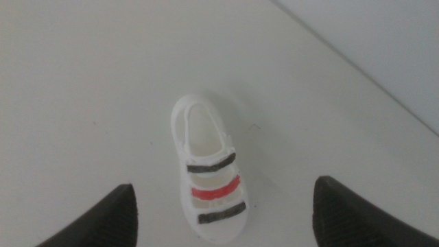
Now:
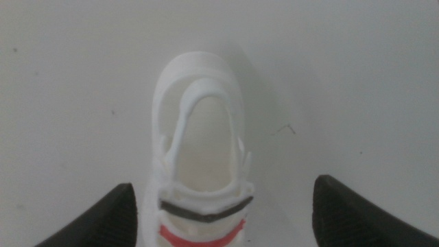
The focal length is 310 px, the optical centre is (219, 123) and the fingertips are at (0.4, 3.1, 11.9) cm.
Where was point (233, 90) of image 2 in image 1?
[211, 108]
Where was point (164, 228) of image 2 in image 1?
[194, 190]
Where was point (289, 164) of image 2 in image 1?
[263, 147]
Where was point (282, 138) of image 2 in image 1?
[253, 133]
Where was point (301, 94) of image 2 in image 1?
[255, 104]
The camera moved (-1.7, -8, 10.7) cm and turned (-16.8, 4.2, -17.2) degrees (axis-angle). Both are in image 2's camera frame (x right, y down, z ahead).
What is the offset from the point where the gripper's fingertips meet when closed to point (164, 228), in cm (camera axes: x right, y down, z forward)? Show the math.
In image 1: (194, 190)
Lens distortion: small
Without the rotation = (194, 190) rotated by (16.8, -4.2, 17.2) degrees = (167, 86)
Parallax in y = 86 - 228 = -142 px
Pixels from centre = 86 - 123 = -37 px
Depth = (focal length · move down - pixels from centre · move ahead) / parallax = (310 · (-8) - (-37) · 10.7) / (-142) = (-2480 - (-395.9)) / (-142) = -2084.1 / (-142) = 14.7 cm
Right of the camera = (x - centre x) · depth / focal length = (164 - 219) · 14.7 / 310 = -2.6 cm
Down from the camera = (y - centre y) · depth / focal length = (228 - 123) · 14.7 / 310 = 5.0 cm
From the fingertips = (right, down, depth) - fingertips = (-2.6, 5.0, 14.7) - (0.4, 3.1, 11.9) = (-3.0, 1.9, 2.8) cm
If I closed now, would that point be between the fingertips? no
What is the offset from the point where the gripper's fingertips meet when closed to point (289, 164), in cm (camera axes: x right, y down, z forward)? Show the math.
In image 1: (263, 147)
Lens distortion: small
Without the rotation = (263, 147) rotated by (16.8, -4.2, 17.2) degrees = (245, 65)
Parallax in y = 65 - 164 = -99 px
Pixels from centre = 65 - 123 = -58 px
Depth = (focal length · move down - pixels from centre · move ahead) / parallax = (310 · (-8) - (-58) · 10.7) / (-99) = (-2480 - (-620.6)) / (-99) = -1859.4 / (-99) = 18.8 cm
Right of the camera = (x - centre x) · depth / focal length = (289 - 219) · 18.8 / 310 = 4.2 cm
Down from the camera = (y - centre y) · depth / focal length = (164 - 123) · 18.8 / 310 = 2.5 cm
From the fingertips = (right, down, depth) - fingertips = (4.2, 2.5, 18.8) - (0.4, 3.1, 11.9) = (3.8, -0.6, 6.9) cm
If I closed now, would that point be between the fingertips? no
